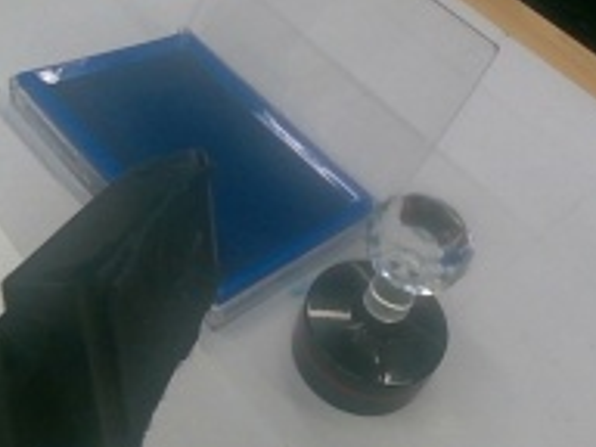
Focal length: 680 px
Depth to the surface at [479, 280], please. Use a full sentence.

Looking through the camera, the surface at [479, 280] is about 11.4 in away.

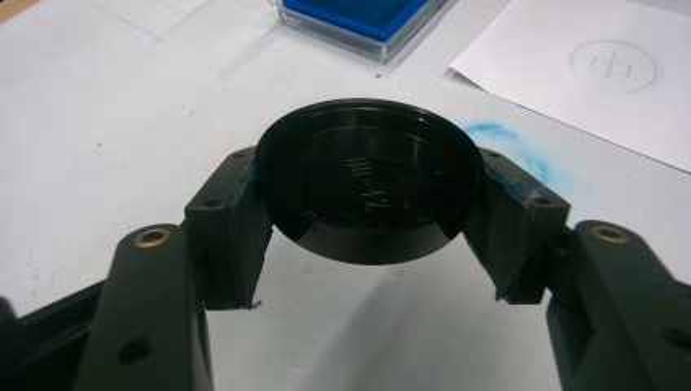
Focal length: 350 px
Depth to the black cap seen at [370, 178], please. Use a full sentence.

Looking through the camera, the black cap seen at [370, 178] is about 3.7 in away.

